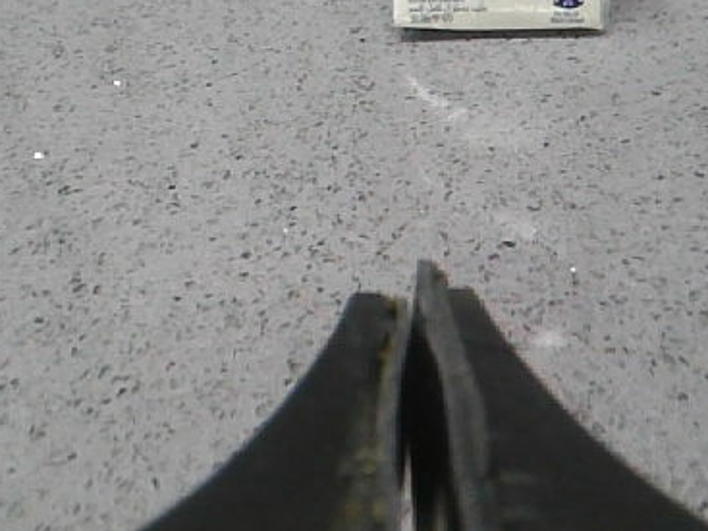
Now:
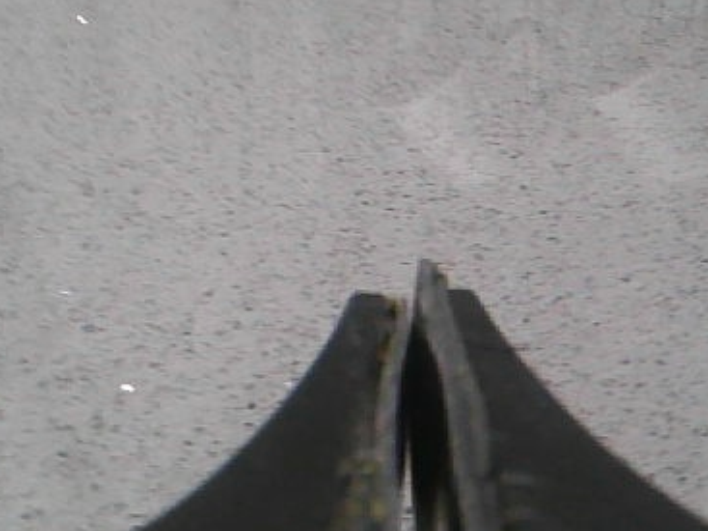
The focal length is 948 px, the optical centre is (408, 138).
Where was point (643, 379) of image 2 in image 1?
[682, 186]
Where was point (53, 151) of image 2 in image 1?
[20, 15]
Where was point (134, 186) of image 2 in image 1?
[108, 42]
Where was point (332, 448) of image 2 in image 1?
on the gripper
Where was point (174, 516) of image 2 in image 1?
on the gripper
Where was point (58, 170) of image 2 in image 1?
[26, 33]
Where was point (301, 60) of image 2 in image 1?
out of view
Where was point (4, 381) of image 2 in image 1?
out of view
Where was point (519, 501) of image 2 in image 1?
on the gripper
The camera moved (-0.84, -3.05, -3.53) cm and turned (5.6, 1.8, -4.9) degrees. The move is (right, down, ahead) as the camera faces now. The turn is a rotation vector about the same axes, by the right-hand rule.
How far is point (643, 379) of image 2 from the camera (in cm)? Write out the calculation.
Same point in image 1: (682, 186)
Lens distortion: small
Corrected for the turn = (682, 186) rotated by (-5.6, -1.8, 4.9) degrees = (644, 301)
Parallax in y = 301 - 379 = -78 px
Pixels from centre = 301 - 138 = 163 px
Depth = (focal length · move down - pixels from centre · move ahead) / parallax = (948 · (-3.05) - 163 · (-3.53)) / (-78) = (-2891.4 - (-575.39)) / (-78) = -2316.01 / (-78) = 29.7 cm
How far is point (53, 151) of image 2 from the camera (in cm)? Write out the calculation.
Same point in image 1: (20, 15)
Lens distortion: small
Corrected for the turn = (20, 15) rotated by (-5.6, -1.8, 4.9) degrees = (-3, 73)
Parallax in y = 73 - 151 = -78 px
Pixels from centre = 73 - 138 = -65 px
Depth = (focal length · move down - pixels from centre · move ahead) / parallax = (948 · (-3.05) - (-65) · (-3.53)) / (-78) = (-2891.4 - 229.45) / (-78) = -3120.85 / (-78) = 40.0 cm
